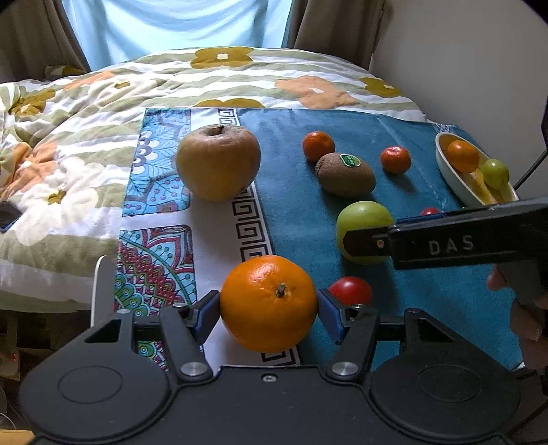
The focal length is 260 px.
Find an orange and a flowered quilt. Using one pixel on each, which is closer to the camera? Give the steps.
Orange: pixel (269, 303), depth ~ 12.3 cm
Flowered quilt: pixel (71, 147), depth ~ 53.8 cm
Comparison: 12.3 < 53.8
Answer: orange
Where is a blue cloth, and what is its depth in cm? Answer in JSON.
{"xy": [301, 214], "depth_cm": 23.4}
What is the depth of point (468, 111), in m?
0.740
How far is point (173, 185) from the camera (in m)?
0.234
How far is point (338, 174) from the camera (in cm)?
22.7
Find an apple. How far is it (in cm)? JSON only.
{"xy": [218, 160], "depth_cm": 18.9}
